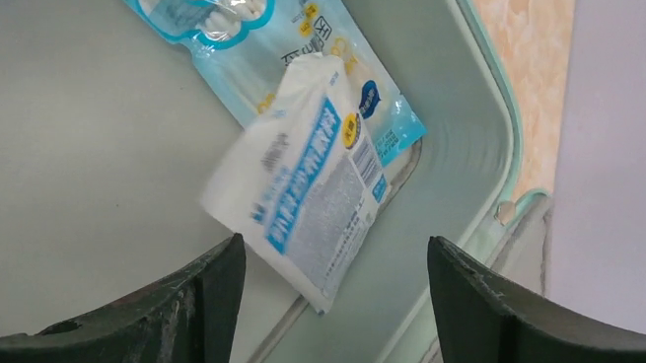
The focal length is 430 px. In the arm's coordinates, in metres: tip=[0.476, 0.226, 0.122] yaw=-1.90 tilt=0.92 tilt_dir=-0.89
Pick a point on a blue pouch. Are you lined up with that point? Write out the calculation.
Blue pouch: at (254, 21)
Going straight down, the gripper lands at: (271, 225)
Offset right in the picture ~ 0.001 m
Offset up in the picture ~ 0.090 m
Picture right, in the arm's axes = (cos(yaw), sin(yaw)) = (cos(-1.90), sin(-1.90)) = (-0.323, -0.946)
Picture up, in the arm's axes = (-sin(yaw), cos(yaw)) = (0.946, -0.323)
Move = offset right * picture right + offset up * picture up = 0.001 * (-0.323, -0.946) + 0.090 * (0.946, -0.323) = (0.085, -0.030) m
New position = tip + move = (0.476, 0.226) + (0.085, -0.030) = (0.561, 0.196) m
Length of the move = sqrt(0.085**2 + (-0.030)**2) = 0.090 m
Lined up (within 0.02 m)? 0.090 >= 0.02, so no
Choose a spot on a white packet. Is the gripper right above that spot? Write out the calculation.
White packet: at (309, 188)
Going straight down, the gripper lands at: (271, 225)
Offset right in the picture ~ 0.022 m
Offset up in the picture ~ 0.014 m
Picture right, in the arm's axes = (cos(yaw), sin(yaw)) = (cos(-1.90), sin(-1.90)) = (-0.323, -0.946)
Picture up, in the arm's axes = (-sin(yaw), cos(yaw)) = (0.946, -0.323)
Move = offset right * picture right + offset up * picture up = 0.022 * (-0.323, -0.946) + 0.014 * (0.946, -0.323) = (0.006, -0.025) m
New position = tip + move = (0.476, 0.226) + (0.006, -0.025) = (0.482, 0.201) m
Length of the move = sqrt(0.006**2 + (-0.025)**2) = 0.026 m
Lined up (within 0.02 m)? 0.026 >= 0.02, so no
